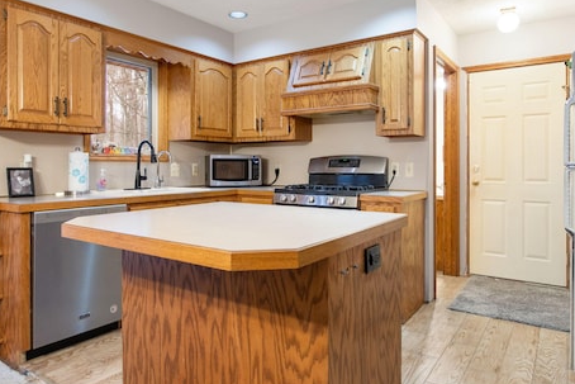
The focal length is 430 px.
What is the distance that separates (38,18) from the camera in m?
2.61

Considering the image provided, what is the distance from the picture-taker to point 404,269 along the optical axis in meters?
3.10

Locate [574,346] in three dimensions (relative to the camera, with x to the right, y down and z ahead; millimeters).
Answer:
(1465, 784, 2297)

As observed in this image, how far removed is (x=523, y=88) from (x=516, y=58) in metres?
0.28

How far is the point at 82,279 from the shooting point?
2593 millimetres

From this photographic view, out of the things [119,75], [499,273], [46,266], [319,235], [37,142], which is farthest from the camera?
[499,273]

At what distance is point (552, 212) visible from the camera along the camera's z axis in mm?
3982

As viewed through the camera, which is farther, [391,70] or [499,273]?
[499,273]

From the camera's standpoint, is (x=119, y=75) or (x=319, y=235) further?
(x=119, y=75)

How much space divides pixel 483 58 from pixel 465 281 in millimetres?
2157

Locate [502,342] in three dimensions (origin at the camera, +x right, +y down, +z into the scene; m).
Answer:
(1.33, 0.93, 2.78)

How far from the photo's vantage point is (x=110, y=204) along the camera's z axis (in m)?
2.68

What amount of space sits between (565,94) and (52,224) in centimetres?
420

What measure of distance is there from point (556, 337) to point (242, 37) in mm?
3576

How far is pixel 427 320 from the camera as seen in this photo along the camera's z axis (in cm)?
317

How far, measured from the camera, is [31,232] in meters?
2.32

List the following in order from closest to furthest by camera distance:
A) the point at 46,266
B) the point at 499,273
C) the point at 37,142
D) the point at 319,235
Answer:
the point at 319,235 → the point at 46,266 → the point at 37,142 → the point at 499,273

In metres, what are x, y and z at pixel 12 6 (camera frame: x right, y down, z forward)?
(-1.69, -1.14, 2.48)

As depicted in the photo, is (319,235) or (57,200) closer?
(319,235)

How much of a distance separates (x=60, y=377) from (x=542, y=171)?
161 inches

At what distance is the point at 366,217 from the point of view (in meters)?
1.59

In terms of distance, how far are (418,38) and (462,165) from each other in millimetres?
1543

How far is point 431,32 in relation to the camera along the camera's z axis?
350 cm
